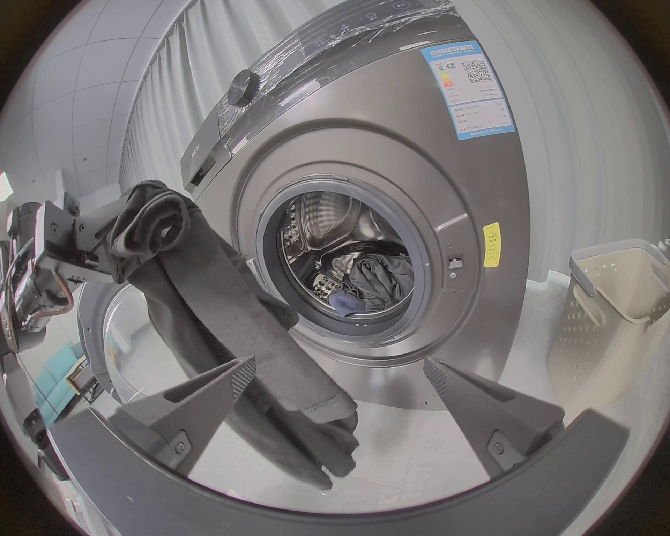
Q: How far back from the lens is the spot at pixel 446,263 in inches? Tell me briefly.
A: 8.5 in from the camera.
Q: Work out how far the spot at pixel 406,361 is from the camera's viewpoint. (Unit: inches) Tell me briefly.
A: The spot at pixel 406,361 sits about 12.8 in away.
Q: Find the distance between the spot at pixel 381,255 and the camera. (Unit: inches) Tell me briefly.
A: Its depth is about 18.9 in.
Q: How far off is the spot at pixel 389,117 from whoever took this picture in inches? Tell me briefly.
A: 6.2 in.
